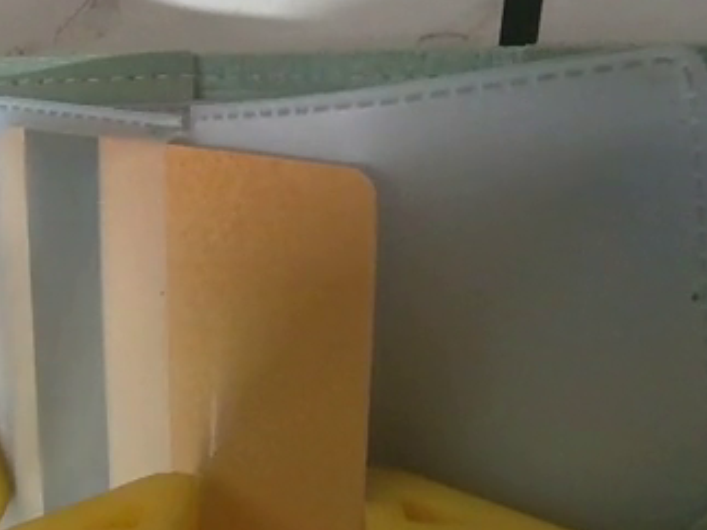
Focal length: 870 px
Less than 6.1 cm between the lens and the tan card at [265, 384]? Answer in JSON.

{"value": false}

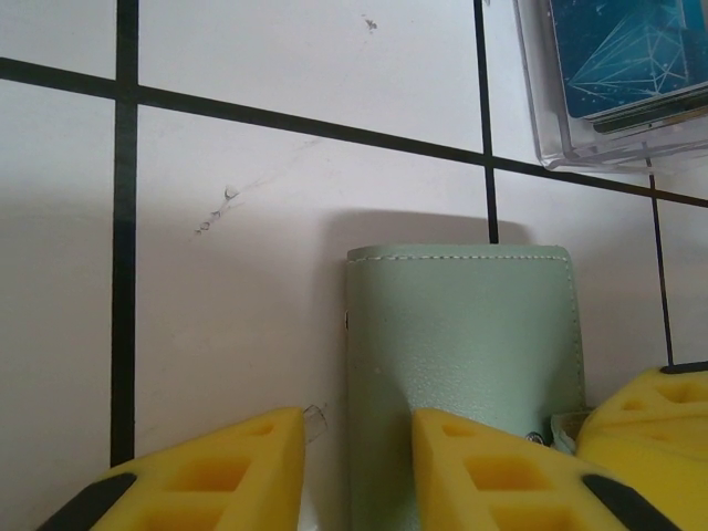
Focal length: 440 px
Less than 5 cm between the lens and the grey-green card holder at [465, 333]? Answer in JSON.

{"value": false}

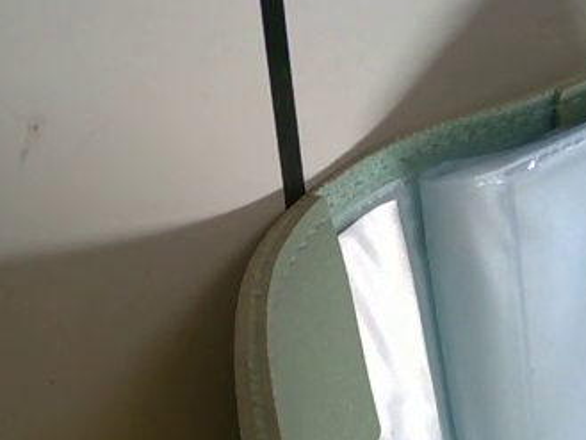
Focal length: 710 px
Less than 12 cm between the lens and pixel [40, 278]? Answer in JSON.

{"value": true}

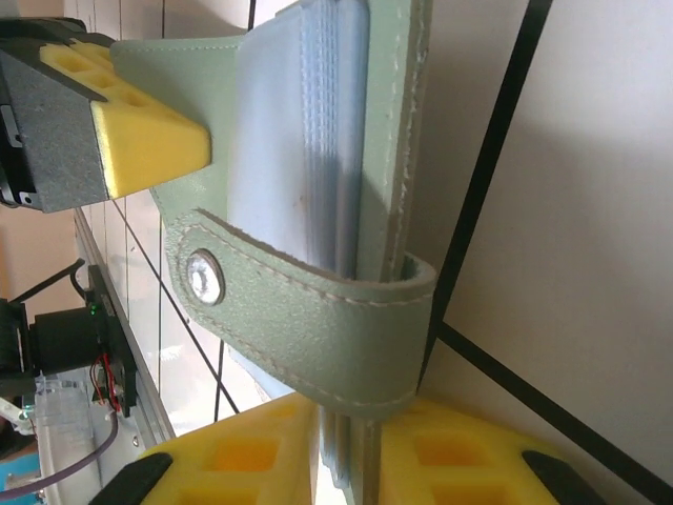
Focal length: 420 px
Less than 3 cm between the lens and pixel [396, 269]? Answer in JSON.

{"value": false}

